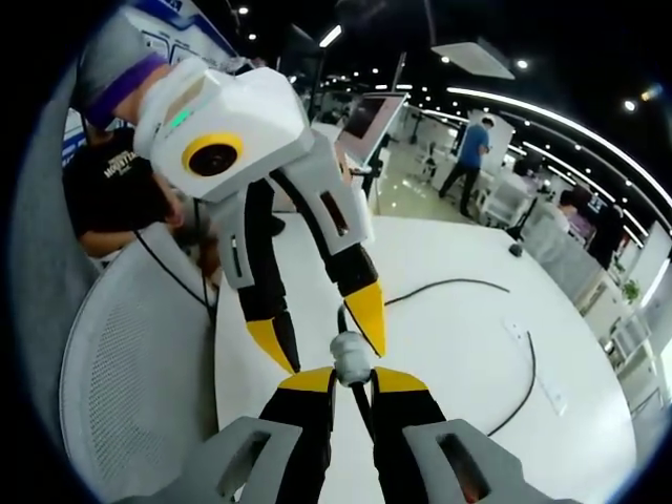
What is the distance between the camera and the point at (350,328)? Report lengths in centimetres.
The camera is 34.8cm from the point at (350,328).
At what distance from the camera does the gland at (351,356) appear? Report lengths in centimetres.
Approximately 11.2cm.
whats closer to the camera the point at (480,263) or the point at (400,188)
The point at (480,263) sits closer.
